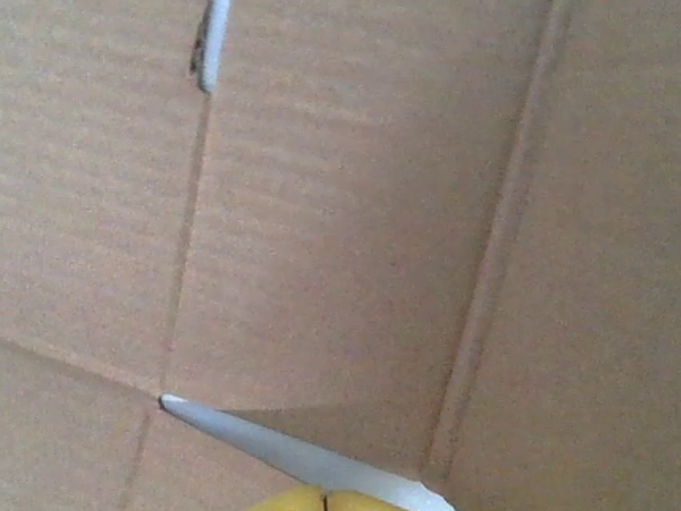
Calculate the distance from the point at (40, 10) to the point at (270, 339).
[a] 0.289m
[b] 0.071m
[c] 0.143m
b
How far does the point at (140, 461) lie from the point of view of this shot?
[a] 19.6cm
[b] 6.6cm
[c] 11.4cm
c
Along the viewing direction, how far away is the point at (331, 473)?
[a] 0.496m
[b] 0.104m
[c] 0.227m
b
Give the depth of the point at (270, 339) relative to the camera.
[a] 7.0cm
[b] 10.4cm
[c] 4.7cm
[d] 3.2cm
b
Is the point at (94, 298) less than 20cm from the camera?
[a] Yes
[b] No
a
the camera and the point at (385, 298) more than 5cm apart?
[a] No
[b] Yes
b
